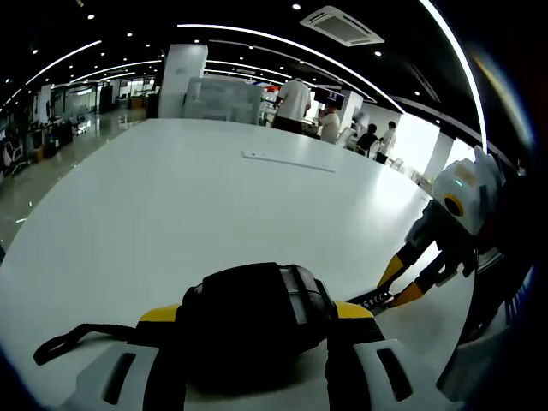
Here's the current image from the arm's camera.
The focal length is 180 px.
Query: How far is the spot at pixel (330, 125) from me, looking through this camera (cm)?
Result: In this image, the depth of the spot at pixel (330, 125) is roughly 287.7 centimetres.
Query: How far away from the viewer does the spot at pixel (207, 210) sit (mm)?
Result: The spot at pixel (207, 210) has a depth from the camera of 237 millimetres.
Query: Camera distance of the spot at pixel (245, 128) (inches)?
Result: The estimated depth of the spot at pixel (245, 128) from the camera is 31.6 inches.
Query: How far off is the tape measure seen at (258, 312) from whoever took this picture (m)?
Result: The estimated depth of the tape measure seen at (258, 312) from the camera is 0.063 metres.
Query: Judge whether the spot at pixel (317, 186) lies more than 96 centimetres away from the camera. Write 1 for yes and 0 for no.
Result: 0
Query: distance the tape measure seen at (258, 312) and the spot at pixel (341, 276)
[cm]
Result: The distance separating the tape measure seen at (258, 312) and the spot at pixel (341, 276) is roughly 16.6 centimetres.
